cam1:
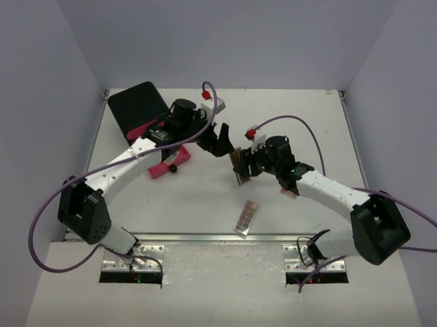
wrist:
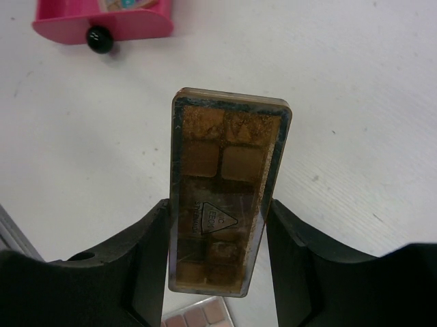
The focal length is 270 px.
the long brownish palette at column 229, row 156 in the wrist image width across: 0.050 meters
